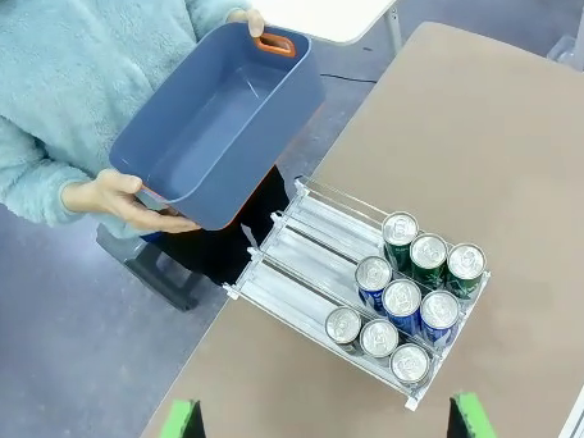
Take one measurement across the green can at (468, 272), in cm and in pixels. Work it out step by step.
True span ≈ 4.6 cm
Edge pixels: (449, 266), (482, 277)
Apparent span = √((482 − 449)² + (277 − 266)²) = 35 px
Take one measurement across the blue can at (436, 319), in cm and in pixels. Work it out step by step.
True span ≈ 4.8 cm
Edge pixels: (421, 319), (459, 319)
Apparent span = 459 − 421 = 38 px
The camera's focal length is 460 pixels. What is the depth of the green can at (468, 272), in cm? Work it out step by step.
Distance = focal length × true span ÷ apparent span = 460 × 4.6 ÷ 35 = 60.5 cm
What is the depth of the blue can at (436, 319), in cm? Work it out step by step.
Distance = focal length × true span ÷ apparent span = 460 × 4.8 ÷ 38 = 58.1 cm
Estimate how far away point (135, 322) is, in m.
1.880
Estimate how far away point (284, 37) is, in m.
0.599
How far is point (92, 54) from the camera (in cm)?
53.0
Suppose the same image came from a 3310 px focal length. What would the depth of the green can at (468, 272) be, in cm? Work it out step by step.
Distance = focal length × true span ÷ apparent span = 3310 × 4.6 ÷ 35 = 435.0 cm
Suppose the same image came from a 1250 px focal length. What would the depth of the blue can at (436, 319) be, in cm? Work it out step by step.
Distance = focal length × true span ÷ apparent span = 1250 × 4.8 ÷ 38 = 157.9 cm
